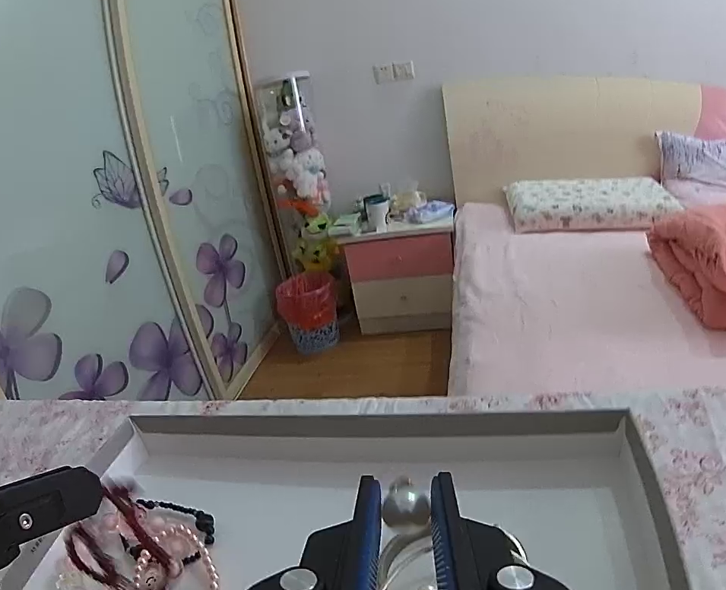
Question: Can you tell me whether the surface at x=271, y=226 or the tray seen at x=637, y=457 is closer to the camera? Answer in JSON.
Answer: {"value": "tray seen at x=637, y=457"}

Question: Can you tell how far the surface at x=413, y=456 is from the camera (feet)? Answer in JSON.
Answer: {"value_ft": 0.8}

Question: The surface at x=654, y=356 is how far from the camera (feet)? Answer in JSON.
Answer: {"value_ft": 2.6}

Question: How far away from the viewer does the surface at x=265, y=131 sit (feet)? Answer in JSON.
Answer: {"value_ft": 6.4}

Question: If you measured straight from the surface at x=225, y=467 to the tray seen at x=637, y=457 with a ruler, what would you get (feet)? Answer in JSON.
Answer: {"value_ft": 0.8}

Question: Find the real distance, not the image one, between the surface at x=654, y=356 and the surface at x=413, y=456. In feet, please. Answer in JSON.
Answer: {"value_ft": 2.5}

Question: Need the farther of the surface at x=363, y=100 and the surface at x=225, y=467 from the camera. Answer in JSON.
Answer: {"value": "surface at x=363, y=100"}

